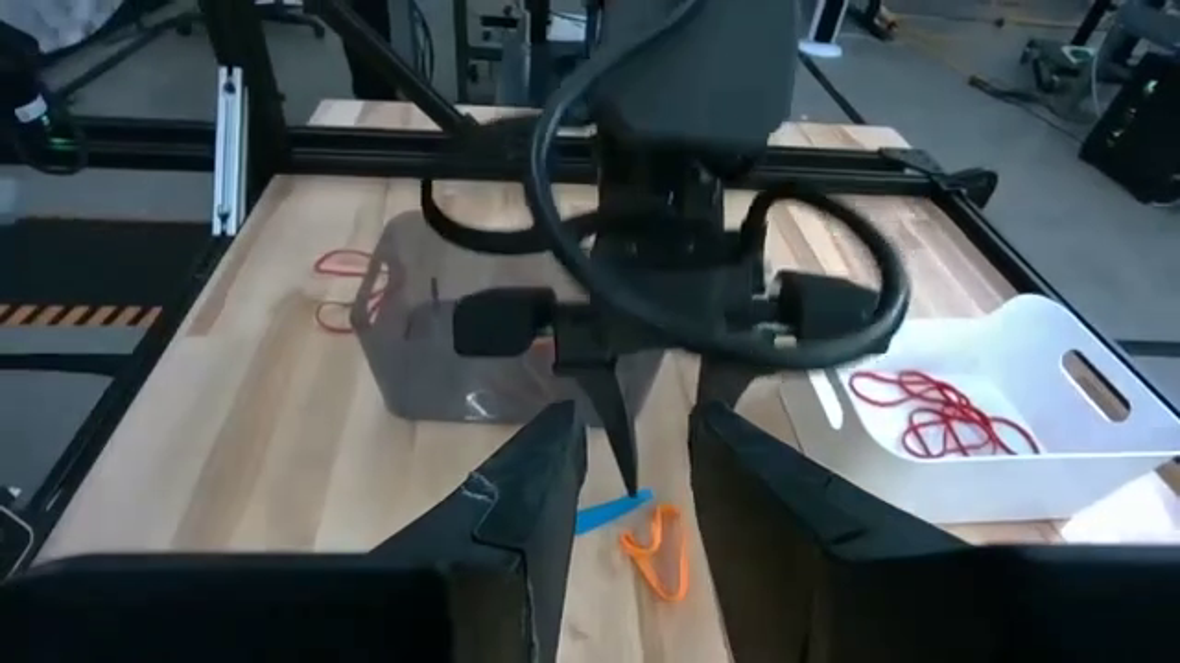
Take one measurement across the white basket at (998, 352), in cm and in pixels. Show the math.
Physical span ≈ 14.5 cm
Opposite edges: (960, 318), (1006, 520)
Span in pixels = √((1006 - 960)² + (520 - 318)²) = 207 px
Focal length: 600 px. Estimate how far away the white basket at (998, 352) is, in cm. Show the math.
Depth = focal length · physical span / span in pixels = 600 · 14.5 / 207 = 42.0 cm
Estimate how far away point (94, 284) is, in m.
1.661
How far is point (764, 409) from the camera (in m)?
0.431
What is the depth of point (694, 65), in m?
0.171
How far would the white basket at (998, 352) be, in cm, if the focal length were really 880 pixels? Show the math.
Depth = focal length · physical span / span in pixels = 880 · 14.5 / 207 = 61.6 cm
